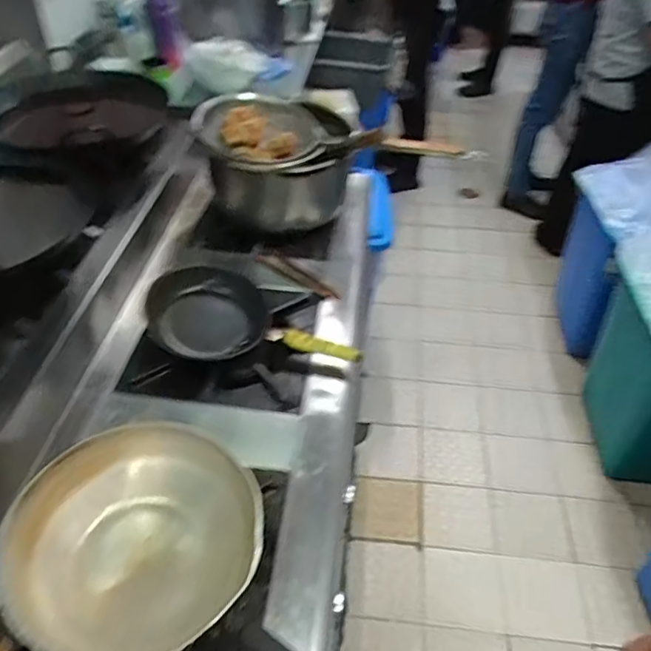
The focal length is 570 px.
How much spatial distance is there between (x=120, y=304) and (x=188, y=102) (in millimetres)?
976

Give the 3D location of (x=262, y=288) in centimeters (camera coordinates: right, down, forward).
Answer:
(-12.6, -7.3, 112.5)

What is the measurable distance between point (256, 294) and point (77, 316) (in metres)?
0.316

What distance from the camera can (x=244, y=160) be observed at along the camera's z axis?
3.746 ft

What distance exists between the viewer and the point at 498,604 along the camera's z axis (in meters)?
1.465

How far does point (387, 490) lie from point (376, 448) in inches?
6.00

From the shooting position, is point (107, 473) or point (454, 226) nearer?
point (107, 473)

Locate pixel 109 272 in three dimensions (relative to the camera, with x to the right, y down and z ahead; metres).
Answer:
(-0.390, -0.095, 1.021)

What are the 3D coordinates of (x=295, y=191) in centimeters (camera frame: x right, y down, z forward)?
(-6.2, -27.9, 117.6)

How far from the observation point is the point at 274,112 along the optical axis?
4.106ft

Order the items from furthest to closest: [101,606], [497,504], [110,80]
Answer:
1. [497,504]
2. [110,80]
3. [101,606]

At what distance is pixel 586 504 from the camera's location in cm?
168.0

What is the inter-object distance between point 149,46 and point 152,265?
2.885 ft

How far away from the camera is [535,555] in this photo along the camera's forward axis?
5.113ft

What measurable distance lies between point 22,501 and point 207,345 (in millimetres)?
391

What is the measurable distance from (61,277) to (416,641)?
118.1 cm

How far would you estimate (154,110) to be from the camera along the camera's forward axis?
4.332 feet

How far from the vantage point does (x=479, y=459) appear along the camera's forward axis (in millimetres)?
1814

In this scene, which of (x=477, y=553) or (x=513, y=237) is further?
(x=513, y=237)

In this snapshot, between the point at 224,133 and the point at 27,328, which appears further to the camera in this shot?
the point at 224,133

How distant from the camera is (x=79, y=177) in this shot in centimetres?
110.2

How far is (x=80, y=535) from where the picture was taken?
681 millimetres

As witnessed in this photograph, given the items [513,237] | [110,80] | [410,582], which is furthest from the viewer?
[513,237]
